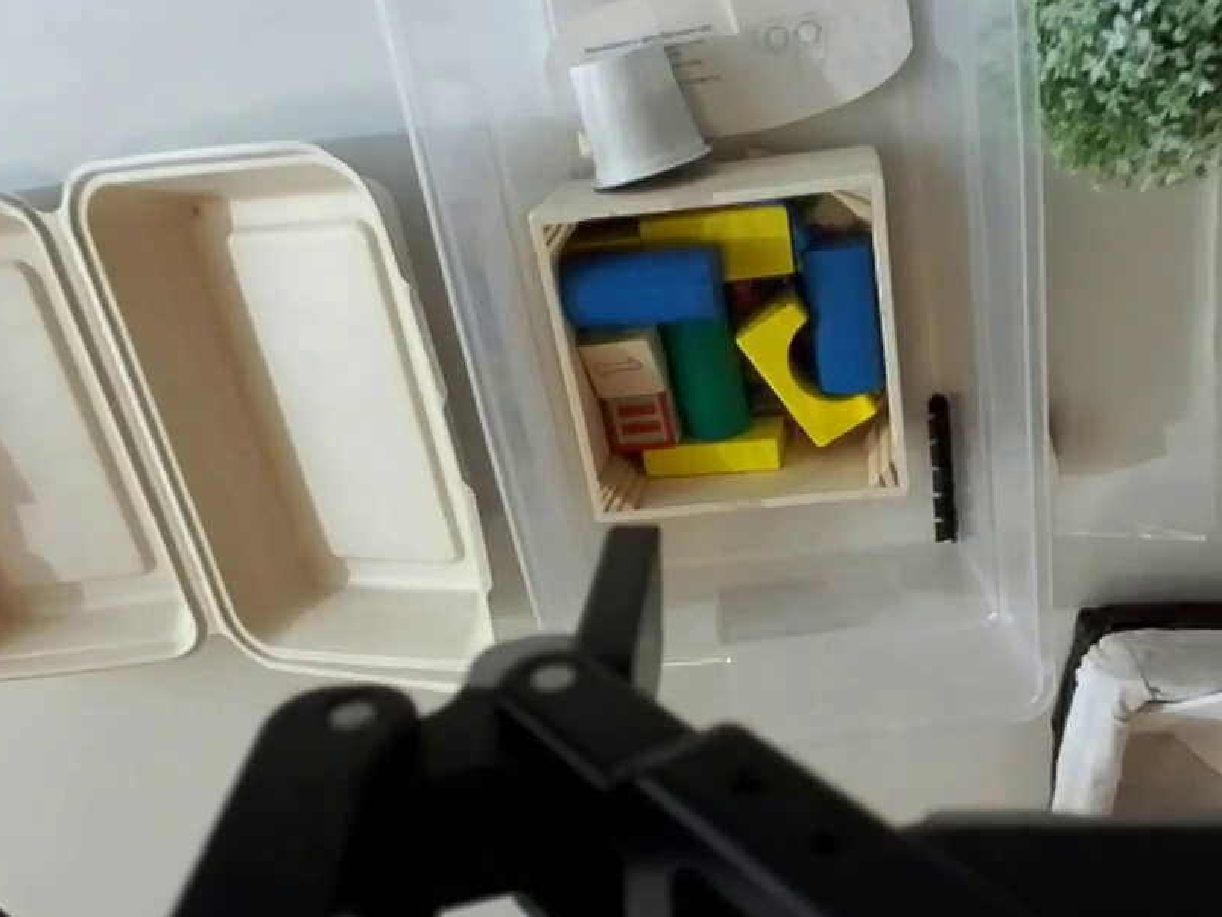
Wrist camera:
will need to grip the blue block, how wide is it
Around 2.9 cm.
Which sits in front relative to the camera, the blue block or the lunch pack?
The blue block.
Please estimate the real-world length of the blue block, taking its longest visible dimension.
Around 6.2 cm.
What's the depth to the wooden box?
Around 47.7 cm.
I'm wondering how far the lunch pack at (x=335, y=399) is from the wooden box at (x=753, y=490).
Around 19.7 cm.
